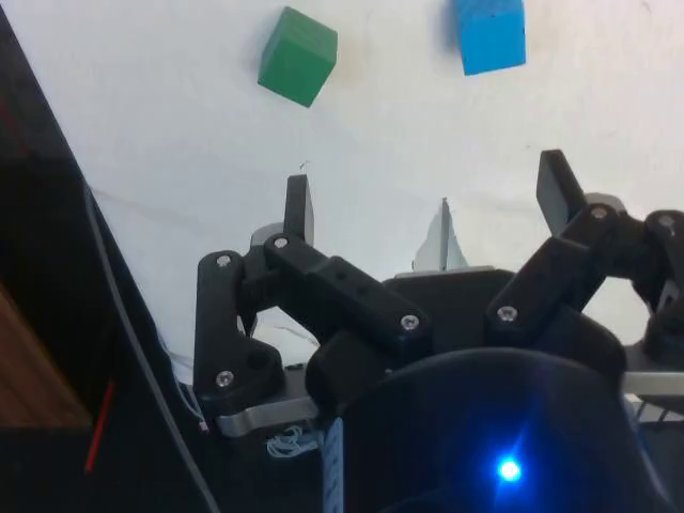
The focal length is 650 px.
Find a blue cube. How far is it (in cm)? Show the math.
Position in the image: (491, 34)
Edges: (456, 38), (524, 32)
Span in the image = sqrt((524 - 456)^2 + (38 - 32)^2) = 68 px
Real span ≈ 5.2 cm
Depth = focal length * real span / span in the image = 650 * 5.2 / 68 = 49.7 cm
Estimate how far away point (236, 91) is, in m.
0.609
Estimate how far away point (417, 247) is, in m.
0.757
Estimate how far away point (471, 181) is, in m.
0.681
